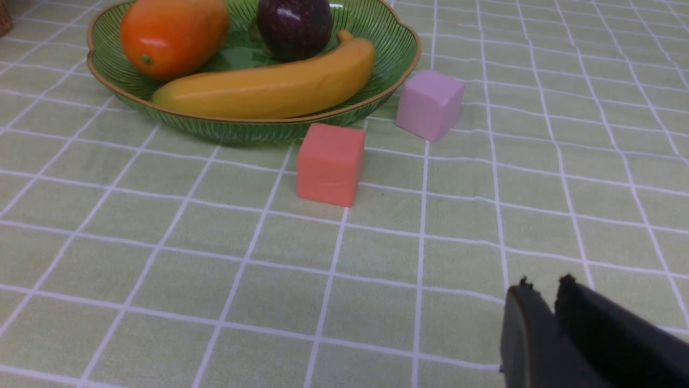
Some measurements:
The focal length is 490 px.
Which of the surface at (258, 139) and the surface at (219, 240) is at the greater distance from the camera?
The surface at (258, 139)
In terms of distance to the camera, which is greater: the plate at (259, 126) or the mangosteen at (294, 24)?
The mangosteen
I'm trying to figure out how much farther back the surface at (61, 77) is than the surface at (455, 199). Any idea? Roughly is fine.
~7 cm
The surface at (290, 69) is how far from the camera? Roughly is fine.
~34 cm
Let me check the distance from the surface at (61, 77) to the plate at (259, 126). Roughly is fine.
~19 cm
